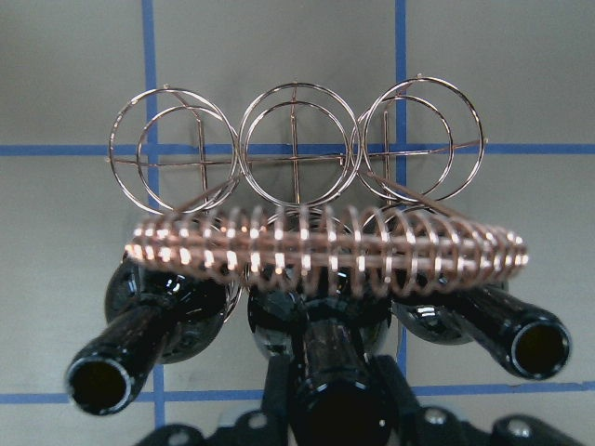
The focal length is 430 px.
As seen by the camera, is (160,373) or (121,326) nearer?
(121,326)

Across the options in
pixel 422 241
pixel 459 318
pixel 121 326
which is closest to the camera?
pixel 422 241

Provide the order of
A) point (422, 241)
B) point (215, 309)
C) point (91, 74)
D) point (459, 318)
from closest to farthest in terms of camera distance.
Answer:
point (422, 241)
point (459, 318)
point (215, 309)
point (91, 74)

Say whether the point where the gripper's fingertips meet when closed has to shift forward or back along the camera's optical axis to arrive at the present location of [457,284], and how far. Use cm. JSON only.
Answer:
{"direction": "forward", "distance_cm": 2.7}

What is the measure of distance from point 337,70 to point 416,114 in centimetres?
8.7

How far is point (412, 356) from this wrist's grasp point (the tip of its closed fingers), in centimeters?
29.3

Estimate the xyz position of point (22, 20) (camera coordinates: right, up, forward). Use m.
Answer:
(-0.259, 0.185, 0.394)

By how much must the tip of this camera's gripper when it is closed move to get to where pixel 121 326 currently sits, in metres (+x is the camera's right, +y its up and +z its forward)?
(-0.086, 0.016, 0.019)

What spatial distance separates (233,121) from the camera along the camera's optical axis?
1.330ft

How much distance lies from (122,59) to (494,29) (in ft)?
1.158

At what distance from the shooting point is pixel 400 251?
0.505 feet

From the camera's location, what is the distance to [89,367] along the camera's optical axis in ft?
0.521

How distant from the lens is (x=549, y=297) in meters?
0.428

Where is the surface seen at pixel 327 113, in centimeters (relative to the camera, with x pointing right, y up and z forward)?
(2.4, 10.0, 40.5)

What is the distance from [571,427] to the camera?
436mm

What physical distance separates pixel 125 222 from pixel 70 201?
0.182 feet

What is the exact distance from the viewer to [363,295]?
0.198 metres

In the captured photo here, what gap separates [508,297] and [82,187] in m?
0.373

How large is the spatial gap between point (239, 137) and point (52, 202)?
0.188 meters

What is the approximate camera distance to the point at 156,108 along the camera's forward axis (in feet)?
1.320

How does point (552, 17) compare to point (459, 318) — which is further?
point (552, 17)

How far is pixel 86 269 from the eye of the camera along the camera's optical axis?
0.409 metres

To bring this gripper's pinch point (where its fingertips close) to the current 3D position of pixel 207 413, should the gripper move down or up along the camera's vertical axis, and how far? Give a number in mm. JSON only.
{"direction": "down", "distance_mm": 131}

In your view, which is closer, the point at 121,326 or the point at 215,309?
the point at 121,326

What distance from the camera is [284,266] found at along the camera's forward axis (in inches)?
5.78

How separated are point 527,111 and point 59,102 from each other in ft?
1.462

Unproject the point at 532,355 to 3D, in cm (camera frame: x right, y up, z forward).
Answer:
(9.0, -5.3, 16.7)
